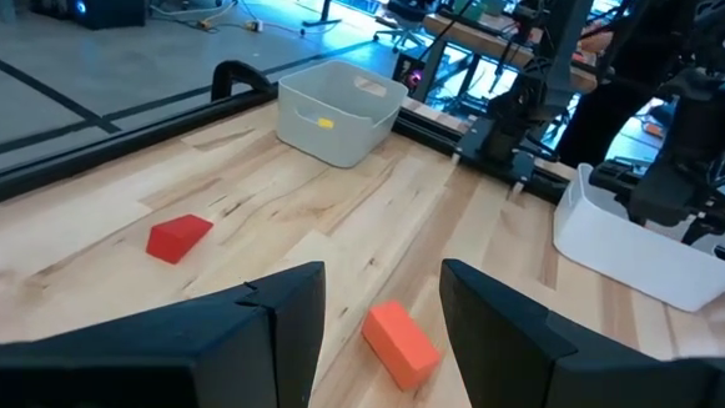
Could you tell me how long the orange bar is in the real world? Round it. Answer in a sentence. The actual length of the orange bar is close to 3 inches.
What's the camera's distance to the red wedge? Round it. Answer in a sentence. The camera sees the red wedge at a depth of 14 inches.
From this vantage point, how far off is the orange bar? Round it. Answer in a sentence. The distance between the lens and the orange bar is 12 inches.
Quick one: is the orange bar under 1 inch wide? No
